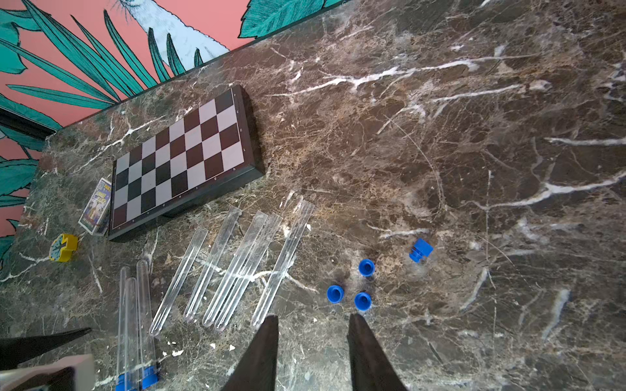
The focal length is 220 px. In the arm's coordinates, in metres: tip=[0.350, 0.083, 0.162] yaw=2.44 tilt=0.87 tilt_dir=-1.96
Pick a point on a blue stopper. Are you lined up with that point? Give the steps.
Blue stopper: at (335, 291)
Where the gripper would land if lowered straight down: (360, 303)
Offset right in the image ≈ -0.022 m
Offset up in the image ≈ 0.011 m
Image right, in the arm's axes = (cos(yaw), sin(yaw)) = (cos(2.44), sin(2.44)) = (-0.764, 0.645)
Image up, in the arm's axes = (-sin(yaw), cos(yaw)) = (-0.645, -0.764)
Move = offset right * image right + offset up * image up = -0.022 * (-0.764, 0.645) + 0.011 * (-0.645, -0.764) = (0.010, -0.023) m
Goal = tip + move = (0.350, 0.083) + (0.010, -0.023) = (0.360, 0.060) m
Length of the move = sqrt(0.010^2 + (-0.023)^2) = 0.025 m
Lined up (within 0.02 m)? 0.025 >= 0.02, so no
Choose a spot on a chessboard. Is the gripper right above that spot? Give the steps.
Chessboard: at (201, 159)
Where the gripper would land if lowered straight down: (360, 303)
Offset right in the image ≈ -0.214 m
Offset up in the image ≈ 0.178 m
Image right, in the arm's axes = (cos(yaw), sin(yaw)) = (cos(2.44), sin(2.44)) = (-0.764, 0.645)
Image up, in the arm's axes = (-sin(yaw), cos(yaw)) = (-0.645, -0.764)
Move = offset right * image right + offset up * image up = -0.214 * (-0.764, 0.645) + 0.178 * (-0.645, -0.764) = (0.049, -0.274) m
Goal = tip + move = (0.350, 0.083) + (0.049, -0.274) = (0.399, -0.191) m
Length of the move = sqrt(0.049^2 + (-0.274)^2) = 0.278 m
Lined up (within 0.02 m)? 0.278 >= 0.02, so no
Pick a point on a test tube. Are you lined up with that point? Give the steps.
Test tube: at (199, 238)
Where the gripper would land if lowered straight down: (360, 303)
Offset right in the image ≈ -0.229 m
Offset up in the image ≈ 0.076 m
Image right, in the arm's axes = (cos(yaw), sin(yaw)) = (cos(2.44), sin(2.44)) = (-0.764, 0.645)
Image up, in the arm's axes = (-sin(yaw), cos(yaw)) = (-0.645, -0.764)
Move = offset right * image right + offset up * image up = -0.229 * (-0.764, 0.645) + 0.076 * (-0.645, -0.764) = (0.126, -0.206) m
Goal = tip + move = (0.350, 0.083) + (0.126, -0.206) = (0.476, -0.123) m
Length of the move = sqrt(0.126^2 + (-0.206)^2) = 0.241 m
Lined up (within 0.02 m)? 0.241 >= 0.02, so no
